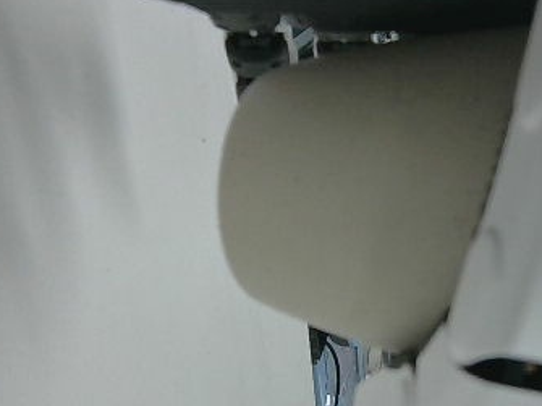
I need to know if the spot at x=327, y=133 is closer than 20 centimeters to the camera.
yes
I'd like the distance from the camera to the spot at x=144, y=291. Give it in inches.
13.5 inches
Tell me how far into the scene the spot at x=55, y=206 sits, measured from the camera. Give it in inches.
11.0 inches
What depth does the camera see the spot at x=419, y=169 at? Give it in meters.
0.103 meters
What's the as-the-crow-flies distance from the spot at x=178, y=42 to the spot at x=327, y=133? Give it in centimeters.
28.3 centimeters
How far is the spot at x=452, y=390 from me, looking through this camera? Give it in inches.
3.6 inches
